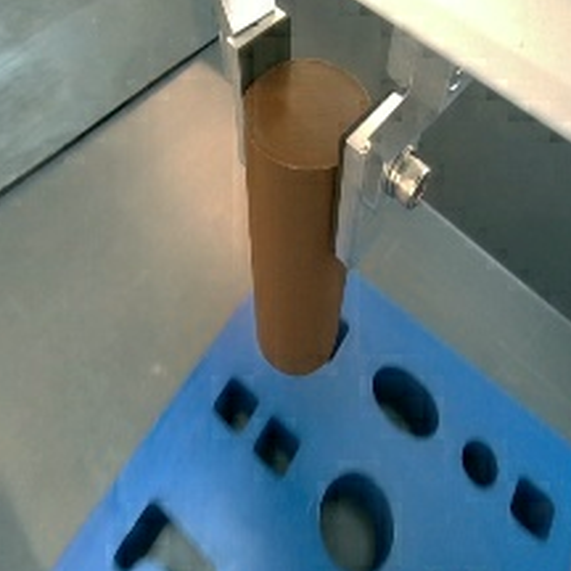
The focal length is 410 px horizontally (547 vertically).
Tell me the distance from the camera to the surface at (334, 109). Answer in a sentence.
Relative to the camera, the surface at (334, 109) sits at a depth of 12.3 centimetres.
How far would I have to move to get from the surface at (207, 128) to the surface at (334, 109) in a straight line? Answer in a sentence.
The actual distance between the surface at (207, 128) and the surface at (334, 109) is close to 34.2 centimetres.
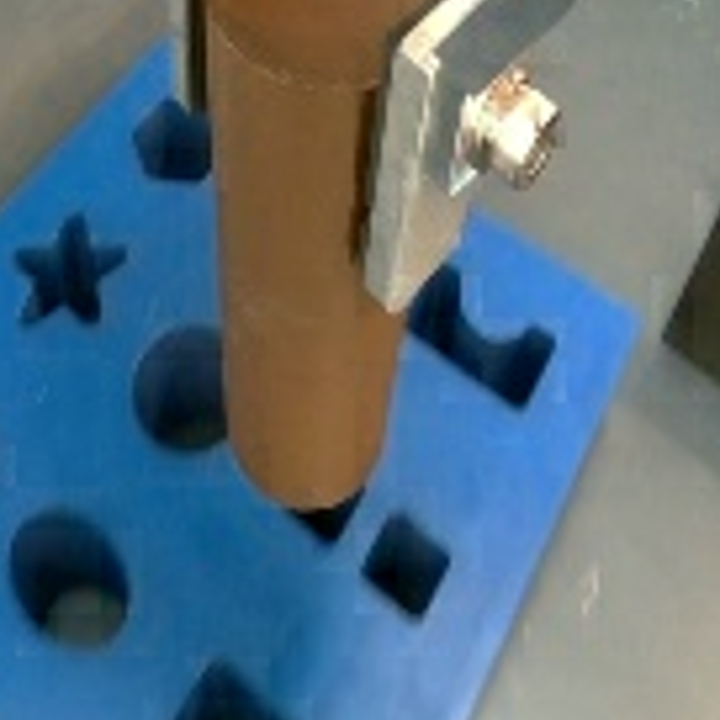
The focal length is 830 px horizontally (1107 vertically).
Tell me the distance from the camera to the surface at (473, 82). Answer in a sentence.
Relative to the camera, the surface at (473, 82) sits at a depth of 11.5 centimetres.
How far would I have to move to get from the surface at (362, 452) to the surface at (600, 7) in a straight line? Answer in a sentence.
The actual distance between the surface at (362, 452) and the surface at (600, 7) is close to 36.4 centimetres.
